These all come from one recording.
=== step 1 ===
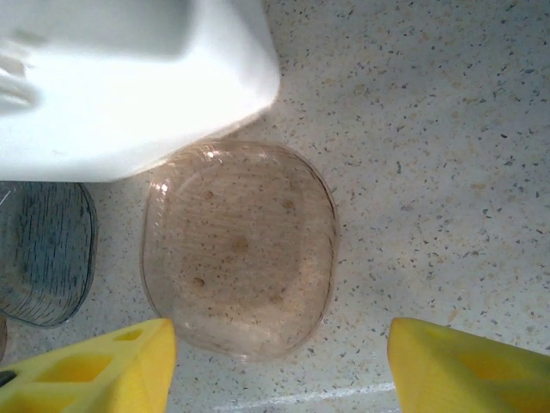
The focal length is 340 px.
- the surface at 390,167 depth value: 209 millimeters.
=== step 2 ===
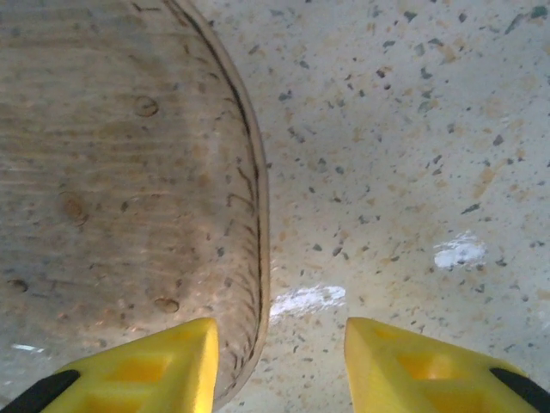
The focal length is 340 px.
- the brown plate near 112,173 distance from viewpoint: 106 millimeters.
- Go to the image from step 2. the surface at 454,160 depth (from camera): 86 millimeters.
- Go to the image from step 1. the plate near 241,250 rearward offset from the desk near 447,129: 45 millimeters.
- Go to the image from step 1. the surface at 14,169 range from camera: 194 millimeters.
